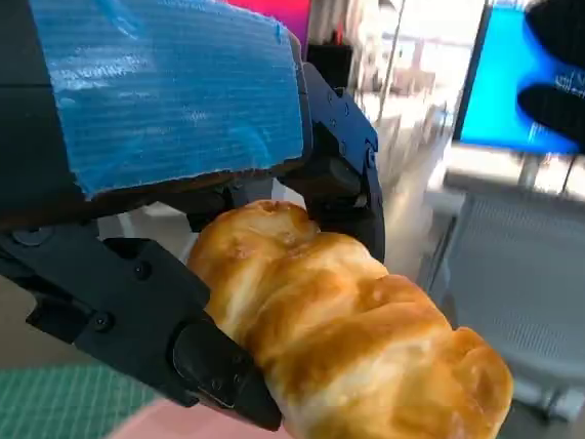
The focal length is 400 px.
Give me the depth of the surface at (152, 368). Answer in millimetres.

81

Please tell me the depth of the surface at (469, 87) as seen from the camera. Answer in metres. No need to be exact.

1.01

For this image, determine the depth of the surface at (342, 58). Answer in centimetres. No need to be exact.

169

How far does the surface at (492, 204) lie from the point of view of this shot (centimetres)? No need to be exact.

87

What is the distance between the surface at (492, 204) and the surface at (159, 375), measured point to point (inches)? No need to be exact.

36

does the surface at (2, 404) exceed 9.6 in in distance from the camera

yes

